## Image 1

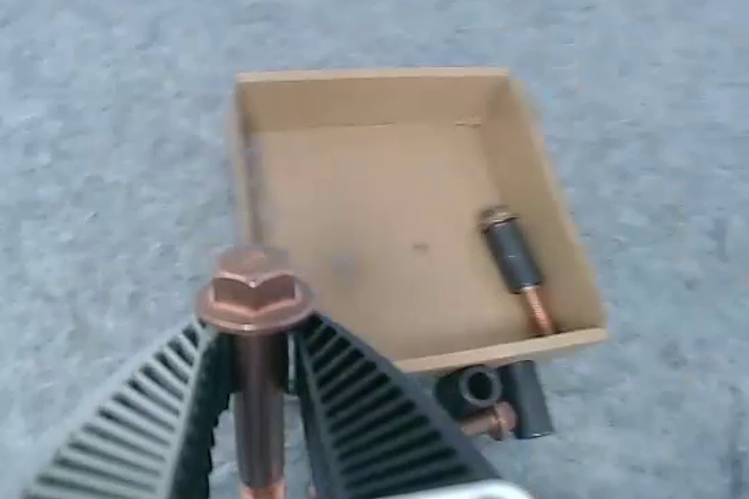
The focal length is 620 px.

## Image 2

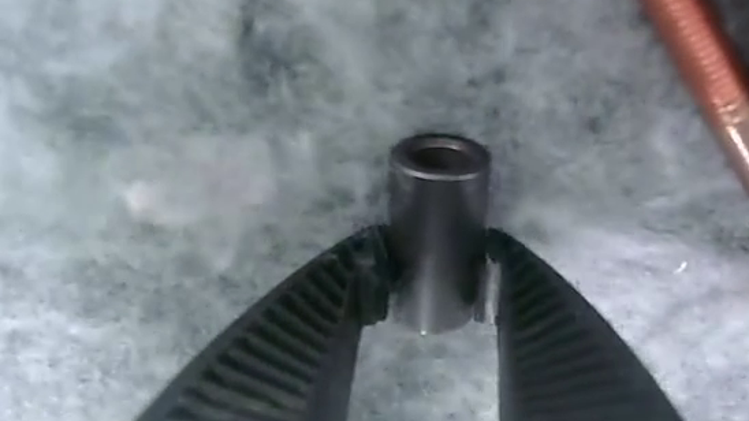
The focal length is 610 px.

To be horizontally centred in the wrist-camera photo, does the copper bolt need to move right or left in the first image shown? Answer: Right
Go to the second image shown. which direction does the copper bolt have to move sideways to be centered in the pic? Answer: Left
